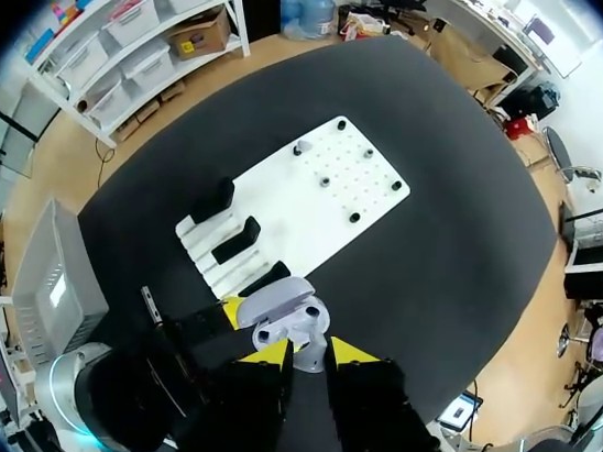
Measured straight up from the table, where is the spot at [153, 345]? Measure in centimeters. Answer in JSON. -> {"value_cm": 14.9}
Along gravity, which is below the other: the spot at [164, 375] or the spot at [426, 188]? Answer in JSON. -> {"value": "spot at [426, 188]"}
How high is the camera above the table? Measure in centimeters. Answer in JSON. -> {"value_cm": 29.1}
